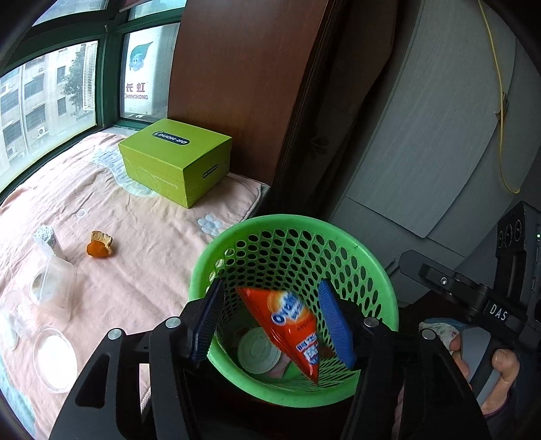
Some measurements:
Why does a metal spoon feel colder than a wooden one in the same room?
Metal conducts heat away from your skin faster than wood does.

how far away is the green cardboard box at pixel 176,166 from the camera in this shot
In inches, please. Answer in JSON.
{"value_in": 11.5}

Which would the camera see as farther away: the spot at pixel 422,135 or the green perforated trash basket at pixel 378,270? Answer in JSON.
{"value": "spot at pixel 422,135"}

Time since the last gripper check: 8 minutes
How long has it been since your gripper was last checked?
8 minutes

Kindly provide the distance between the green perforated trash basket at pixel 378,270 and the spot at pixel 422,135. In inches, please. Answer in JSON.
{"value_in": 18.1}

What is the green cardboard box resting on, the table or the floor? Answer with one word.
Table

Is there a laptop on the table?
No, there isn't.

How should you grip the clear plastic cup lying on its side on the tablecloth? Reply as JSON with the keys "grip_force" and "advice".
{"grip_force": "light", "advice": "Close slowly around the sides so the thin plastic doesn't get crushed."}

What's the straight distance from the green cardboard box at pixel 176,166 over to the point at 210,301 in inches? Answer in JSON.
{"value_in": 10.6}

